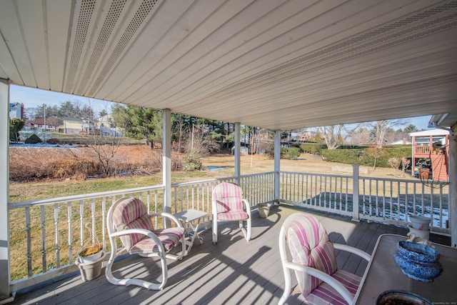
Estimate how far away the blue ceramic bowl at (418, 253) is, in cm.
119.6
